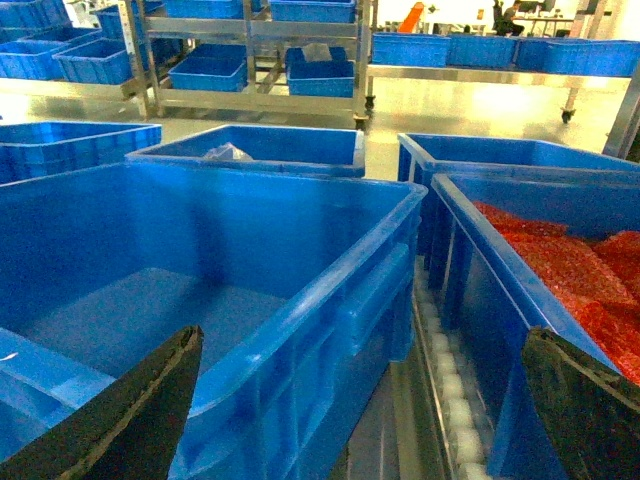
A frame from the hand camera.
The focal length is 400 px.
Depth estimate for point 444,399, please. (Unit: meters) 0.412 m
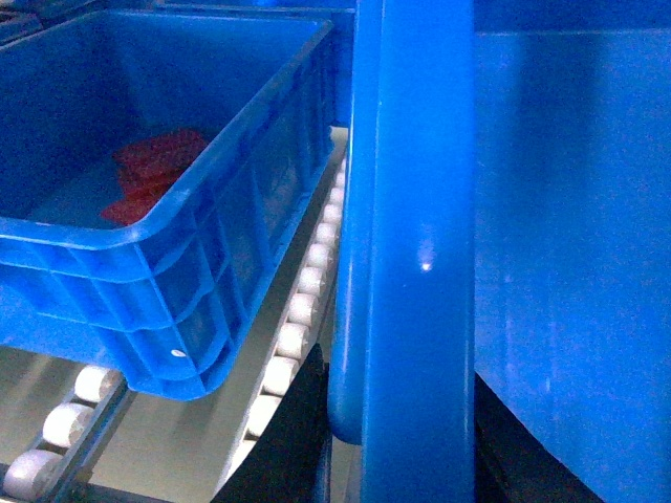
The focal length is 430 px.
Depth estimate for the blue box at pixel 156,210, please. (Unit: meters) 0.225 m
